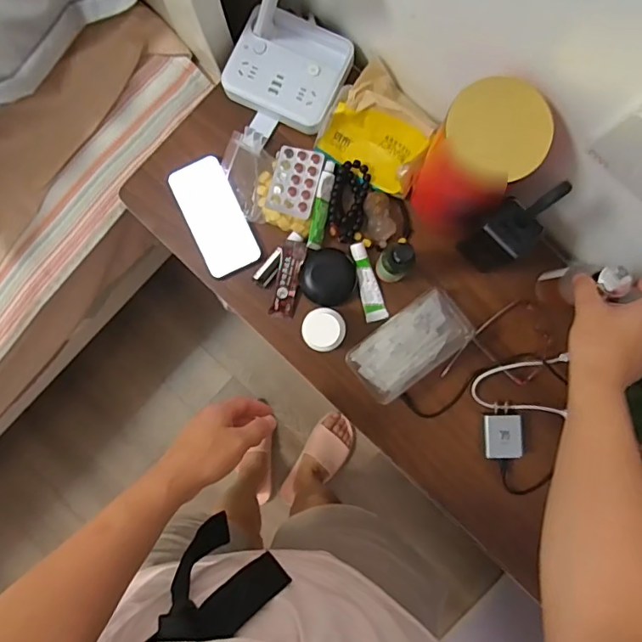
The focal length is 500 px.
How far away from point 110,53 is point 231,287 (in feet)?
1.227

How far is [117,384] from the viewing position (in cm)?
136.3

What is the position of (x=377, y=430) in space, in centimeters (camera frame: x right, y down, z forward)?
(7.3, 14.1, 63.9)

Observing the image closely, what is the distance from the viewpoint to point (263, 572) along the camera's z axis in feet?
1.303

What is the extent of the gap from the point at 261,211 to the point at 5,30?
1.174 feet

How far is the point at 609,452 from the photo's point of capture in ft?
1.166

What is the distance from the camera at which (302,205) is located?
0.612m

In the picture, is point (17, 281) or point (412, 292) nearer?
point (412, 292)

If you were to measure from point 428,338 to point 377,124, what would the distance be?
269mm

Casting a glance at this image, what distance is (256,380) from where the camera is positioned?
3.941 ft

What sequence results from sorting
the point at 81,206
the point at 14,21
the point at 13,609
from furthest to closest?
the point at 81,206 → the point at 14,21 → the point at 13,609

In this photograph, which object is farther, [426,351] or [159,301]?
[159,301]

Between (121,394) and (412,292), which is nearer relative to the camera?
(412,292)

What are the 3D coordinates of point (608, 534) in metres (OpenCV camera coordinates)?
(0.179, 0.133, 0.310)

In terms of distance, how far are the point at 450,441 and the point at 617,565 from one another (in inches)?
13.50

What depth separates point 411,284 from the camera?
634mm

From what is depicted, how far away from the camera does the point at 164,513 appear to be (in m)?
0.388

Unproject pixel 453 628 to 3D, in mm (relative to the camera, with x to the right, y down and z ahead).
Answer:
(313, 729, 1177)

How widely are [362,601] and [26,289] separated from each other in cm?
63.2

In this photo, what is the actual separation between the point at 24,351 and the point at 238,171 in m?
0.465

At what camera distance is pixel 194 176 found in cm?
63.7

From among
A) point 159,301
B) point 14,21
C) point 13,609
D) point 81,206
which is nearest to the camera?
point 13,609

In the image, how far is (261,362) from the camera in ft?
3.941
